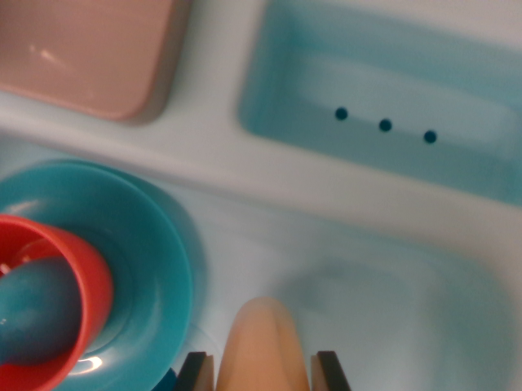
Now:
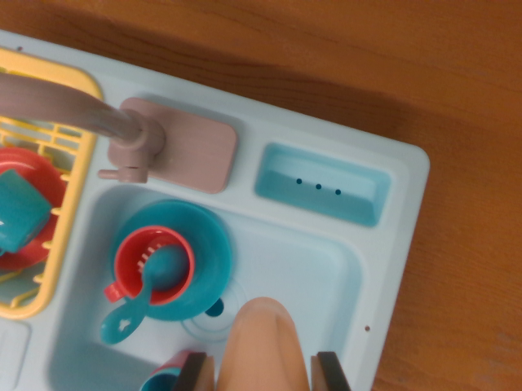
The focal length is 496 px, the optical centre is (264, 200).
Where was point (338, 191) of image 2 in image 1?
[430, 136]
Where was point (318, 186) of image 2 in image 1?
[385, 124]
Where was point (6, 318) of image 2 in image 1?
out of view
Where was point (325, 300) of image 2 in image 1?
[394, 372]
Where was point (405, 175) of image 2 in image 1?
out of view
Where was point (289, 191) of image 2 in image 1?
[319, 135]
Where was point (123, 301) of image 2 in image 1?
out of view
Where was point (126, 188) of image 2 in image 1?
out of view
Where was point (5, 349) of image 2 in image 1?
out of view
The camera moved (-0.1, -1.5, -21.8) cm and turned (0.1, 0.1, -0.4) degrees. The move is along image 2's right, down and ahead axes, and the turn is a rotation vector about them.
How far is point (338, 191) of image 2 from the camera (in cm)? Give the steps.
In image 1: (430, 136)
Lens distortion: small
With the camera's turn undone = (430, 136) rotated by (-0.1, -0.1, 0.4) degrees = (429, 138)
Shift in x = 429 - 338 = 91 px
Pixels from centre = 429 - 264 = 165 px
Depth = (focal length * move right - pixels from centre * move ahead) / shift = (496 * (-0.1) - 165 * (-21.8)) / 91 = (-49.6 - (-3597)) / 91 = 3547.4 / 91 = 39.0 cm
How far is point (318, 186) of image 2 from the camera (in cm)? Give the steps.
In image 1: (385, 124)
Lens distortion: small
With the camera's turn undone = (385, 124) rotated by (-0.1, -0.1, 0.4) degrees = (385, 126)
Shift in x = 385 - 318 = 67 px
Pixels from centre = 385 - 264 = 121 px
Depth = (focal length * move right - pixels from centre * move ahead) / shift = (496 * (-0.1) - 121 * (-21.8)) / 67 = (-49.6 - (-2637.8)) / 67 = 2588.2 / 67 = 38.6 cm
